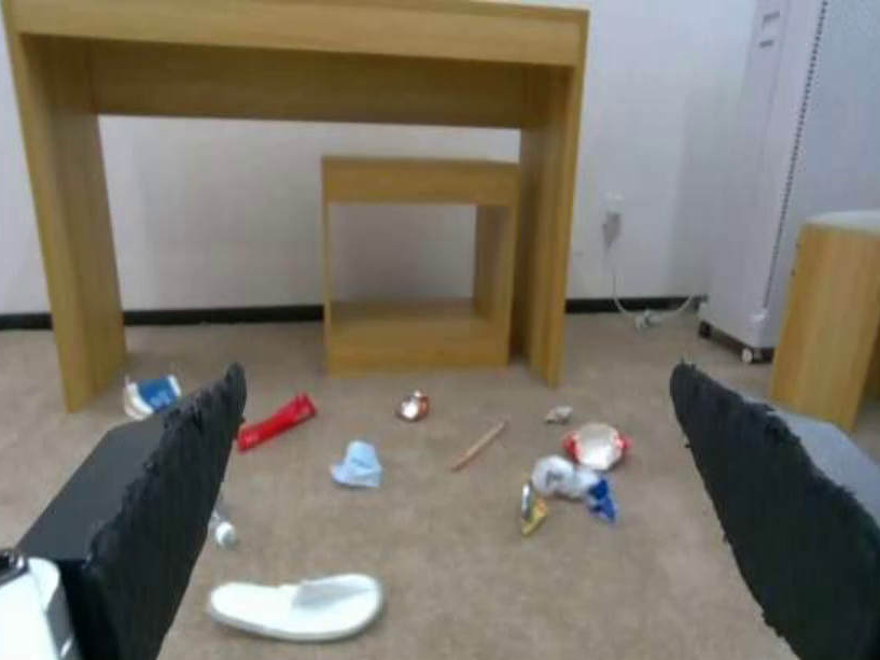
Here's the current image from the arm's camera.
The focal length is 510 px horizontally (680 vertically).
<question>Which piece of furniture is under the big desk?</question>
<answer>A small wooden stool</answer>
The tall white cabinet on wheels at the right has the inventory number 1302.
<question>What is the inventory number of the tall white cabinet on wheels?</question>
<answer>Its inventory number is 1302.</answer>
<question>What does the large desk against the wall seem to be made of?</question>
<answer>Light brown wood</answer>
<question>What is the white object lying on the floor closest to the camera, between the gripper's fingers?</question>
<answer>A slipper</answer>
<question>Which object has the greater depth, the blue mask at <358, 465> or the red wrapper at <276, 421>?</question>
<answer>the red wrapper</answer>
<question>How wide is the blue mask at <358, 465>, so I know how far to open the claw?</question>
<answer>10.1 cm</answer>
